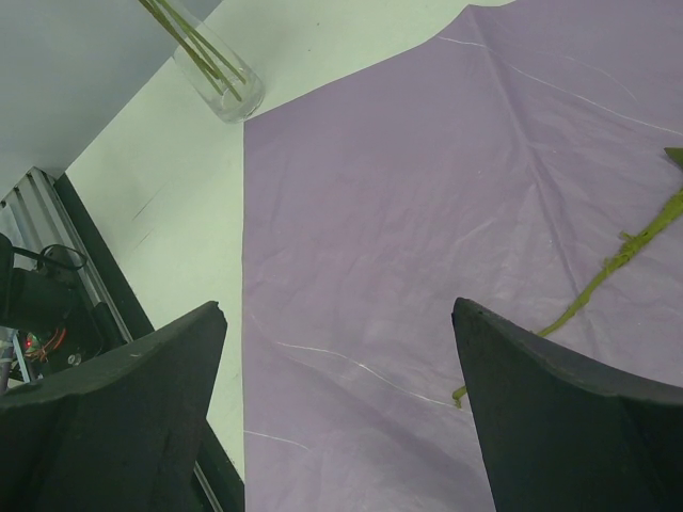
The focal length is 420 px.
depth check: the vase at (219, 80) beyond the point at (423, 147)?
A. No
B. Yes
B. Yes
between the point at (558, 176) and the point at (202, 178) which is further from camera
A. the point at (558, 176)
B. the point at (202, 178)
B. the point at (202, 178)
How far from the camera would you say the point at (443, 244) is?
A. 32.5 centimetres
B. 108.7 centimetres
C. 198.9 centimetres
D. 59.4 centimetres
A. 32.5 centimetres
Tell me how far into the scene the point at (211, 65) sits, measured from the camera.
A. 44.5 centimetres
B. 23.3 centimetres
C. 12.1 centimetres
D. 85.3 centimetres
A. 44.5 centimetres
Please tell me the depth of the point at (131, 256) as seen from the camera.
A. 48.3 centimetres
B. 32.3 centimetres
C. 21.5 centimetres
A. 48.3 centimetres
Work out how far the point at (385, 340) is from the camera's viewpoint.
A. 54.6 centimetres
B. 31.5 centimetres
C. 18.2 centimetres
D. 10.5 centimetres
B. 31.5 centimetres
